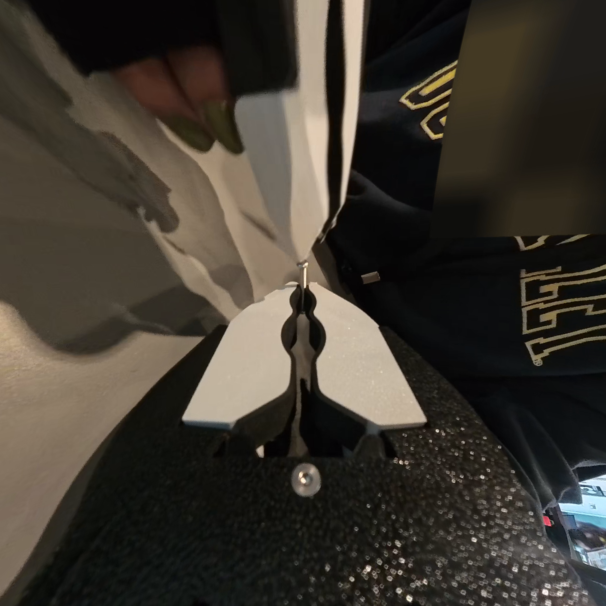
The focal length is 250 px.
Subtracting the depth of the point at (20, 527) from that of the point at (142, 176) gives 5 centimeters.
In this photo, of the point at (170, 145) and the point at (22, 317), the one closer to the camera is the point at (22, 317).
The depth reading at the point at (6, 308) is 7 centimeters.
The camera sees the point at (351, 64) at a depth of 8 centimeters.
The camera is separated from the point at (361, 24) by 9 centimeters.
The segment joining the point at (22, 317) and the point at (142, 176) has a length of 7 centimeters.
